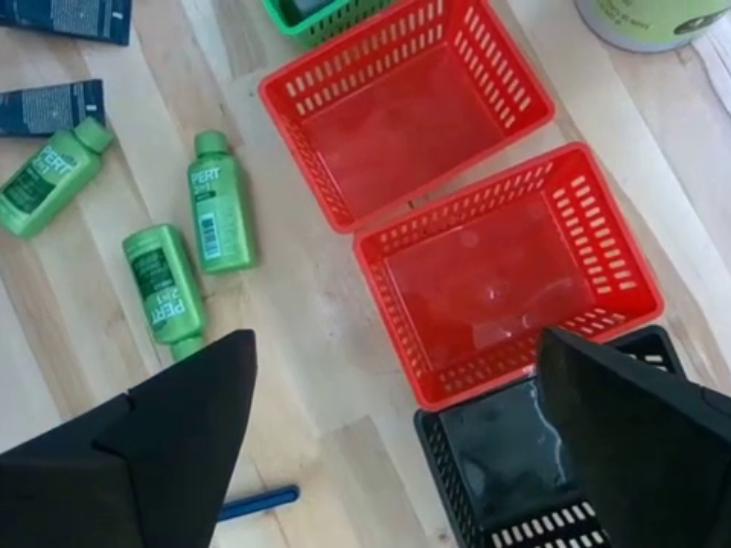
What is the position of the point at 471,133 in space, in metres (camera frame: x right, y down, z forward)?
(0.076, -0.101, 0.355)

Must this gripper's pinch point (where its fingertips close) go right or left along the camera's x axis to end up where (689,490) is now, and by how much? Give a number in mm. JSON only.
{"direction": "right", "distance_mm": 34}

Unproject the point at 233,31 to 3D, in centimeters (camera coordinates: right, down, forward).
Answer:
(-10.0, -18.5, 37.4)

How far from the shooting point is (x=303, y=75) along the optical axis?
320mm

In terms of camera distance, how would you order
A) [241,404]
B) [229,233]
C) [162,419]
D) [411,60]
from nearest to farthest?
[162,419] < [241,404] < [229,233] < [411,60]

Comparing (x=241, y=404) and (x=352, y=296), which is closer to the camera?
(x=241, y=404)

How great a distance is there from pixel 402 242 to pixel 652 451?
26.7 cm

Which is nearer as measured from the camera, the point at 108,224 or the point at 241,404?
the point at 241,404

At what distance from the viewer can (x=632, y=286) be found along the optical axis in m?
0.30

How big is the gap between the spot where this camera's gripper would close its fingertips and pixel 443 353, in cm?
23.9

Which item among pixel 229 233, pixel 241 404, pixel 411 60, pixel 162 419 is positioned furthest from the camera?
pixel 411 60

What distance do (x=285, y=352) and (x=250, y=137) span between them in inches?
6.27

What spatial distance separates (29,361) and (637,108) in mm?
476

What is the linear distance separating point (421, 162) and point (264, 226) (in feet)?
0.40

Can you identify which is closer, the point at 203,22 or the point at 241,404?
the point at 241,404

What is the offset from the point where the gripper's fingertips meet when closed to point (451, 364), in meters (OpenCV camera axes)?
(0.049, 0.044, 0.230)

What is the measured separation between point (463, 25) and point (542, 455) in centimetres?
29.4

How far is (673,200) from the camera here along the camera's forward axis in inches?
13.55

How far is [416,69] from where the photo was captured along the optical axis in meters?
0.36

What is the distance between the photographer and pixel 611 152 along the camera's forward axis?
35.0cm

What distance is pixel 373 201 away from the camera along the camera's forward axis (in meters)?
0.35

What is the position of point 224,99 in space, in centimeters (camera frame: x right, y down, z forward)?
(-10.5, -13.1, 37.0)

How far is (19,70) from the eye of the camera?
1.251ft

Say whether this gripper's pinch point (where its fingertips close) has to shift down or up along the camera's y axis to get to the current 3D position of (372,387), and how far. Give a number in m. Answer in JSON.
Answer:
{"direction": "down", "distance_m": 0.060}

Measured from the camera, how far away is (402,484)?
1.110 ft

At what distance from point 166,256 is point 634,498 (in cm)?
31.9

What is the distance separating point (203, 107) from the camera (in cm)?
37.0
